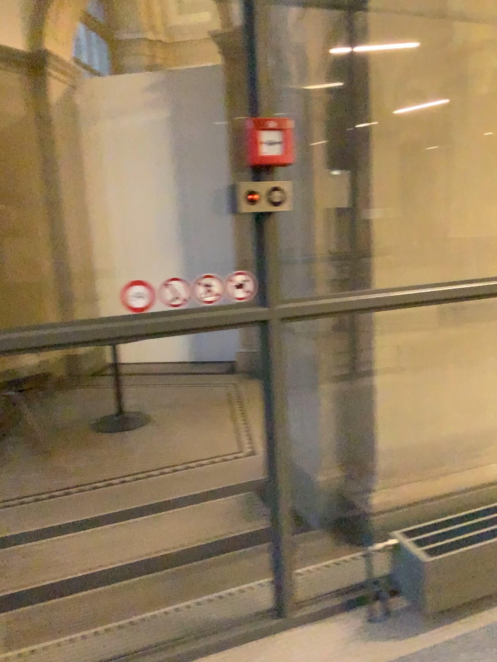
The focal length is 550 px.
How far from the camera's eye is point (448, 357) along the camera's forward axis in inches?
104

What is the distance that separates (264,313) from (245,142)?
54cm

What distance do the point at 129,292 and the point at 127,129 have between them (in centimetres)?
47

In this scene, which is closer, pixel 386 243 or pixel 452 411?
pixel 386 243

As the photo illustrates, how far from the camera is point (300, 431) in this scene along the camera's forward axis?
7.37ft

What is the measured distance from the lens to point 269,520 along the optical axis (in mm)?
1919

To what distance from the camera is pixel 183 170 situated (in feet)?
5.48

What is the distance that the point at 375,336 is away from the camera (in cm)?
247

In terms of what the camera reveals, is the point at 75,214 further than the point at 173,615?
No

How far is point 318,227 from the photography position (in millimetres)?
2480

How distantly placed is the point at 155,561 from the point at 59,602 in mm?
390

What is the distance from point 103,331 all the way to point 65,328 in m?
0.11

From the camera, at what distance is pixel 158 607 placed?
2084 mm

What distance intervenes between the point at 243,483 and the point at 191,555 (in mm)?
532

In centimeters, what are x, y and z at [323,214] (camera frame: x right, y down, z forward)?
(34, -49, 246)

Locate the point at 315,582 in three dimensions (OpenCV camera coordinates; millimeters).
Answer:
(260, 981, 2086)

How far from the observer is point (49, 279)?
5.10 ft

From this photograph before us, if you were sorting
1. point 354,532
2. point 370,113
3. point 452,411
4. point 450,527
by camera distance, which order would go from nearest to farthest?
1. point 450,527
2. point 370,113
3. point 354,532
4. point 452,411

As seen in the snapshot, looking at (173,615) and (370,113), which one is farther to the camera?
(370,113)

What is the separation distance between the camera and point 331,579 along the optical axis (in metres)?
2.09

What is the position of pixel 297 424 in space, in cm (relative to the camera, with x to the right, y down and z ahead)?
(21, 42, 229)

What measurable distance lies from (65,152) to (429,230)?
1.65 m

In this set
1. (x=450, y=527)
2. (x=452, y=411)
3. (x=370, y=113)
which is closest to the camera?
(x=450, y=527)
